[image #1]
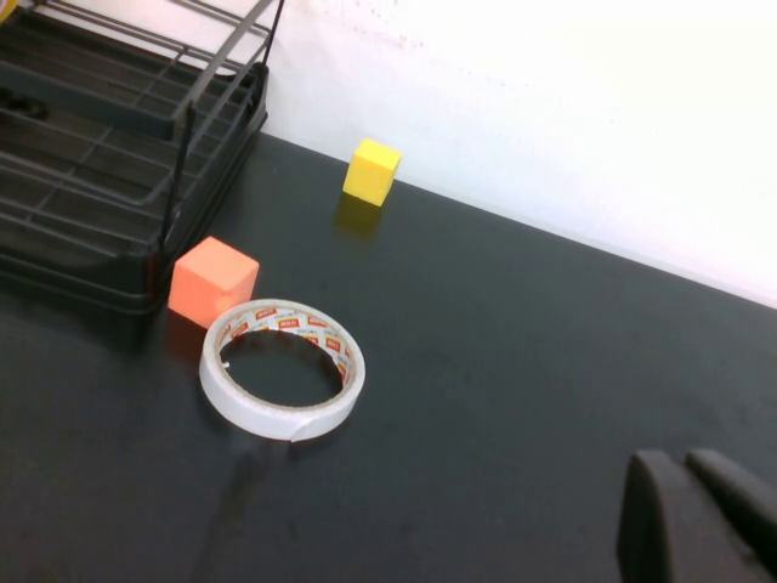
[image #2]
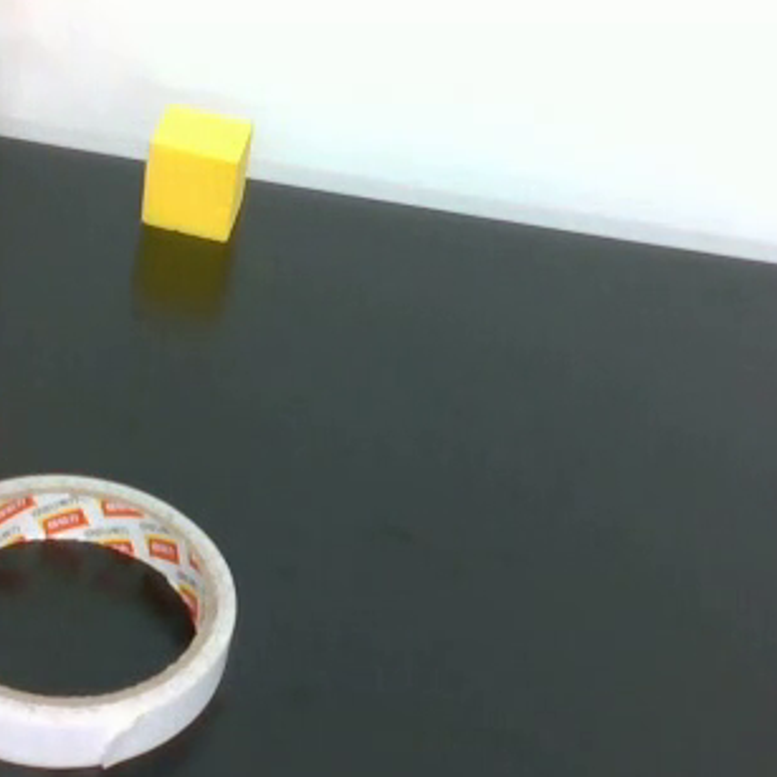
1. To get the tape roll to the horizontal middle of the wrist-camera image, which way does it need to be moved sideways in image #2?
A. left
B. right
B.
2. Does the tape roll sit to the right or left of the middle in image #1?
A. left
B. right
A.
